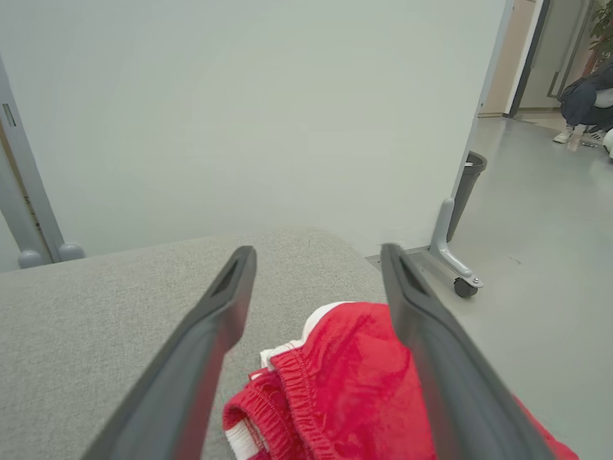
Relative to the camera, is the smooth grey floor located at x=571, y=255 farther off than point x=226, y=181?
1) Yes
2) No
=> 1) Yes
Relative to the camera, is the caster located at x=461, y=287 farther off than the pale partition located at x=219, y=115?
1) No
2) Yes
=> 2) Yes
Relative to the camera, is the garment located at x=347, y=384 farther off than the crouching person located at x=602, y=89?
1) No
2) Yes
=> 1) No
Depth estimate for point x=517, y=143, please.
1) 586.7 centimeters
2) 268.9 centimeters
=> 2) 268.9 centimeters
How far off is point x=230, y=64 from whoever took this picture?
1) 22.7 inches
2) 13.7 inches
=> 1) 22.7 inches
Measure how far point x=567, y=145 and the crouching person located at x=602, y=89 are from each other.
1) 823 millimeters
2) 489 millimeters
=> 2) 489 millimeters
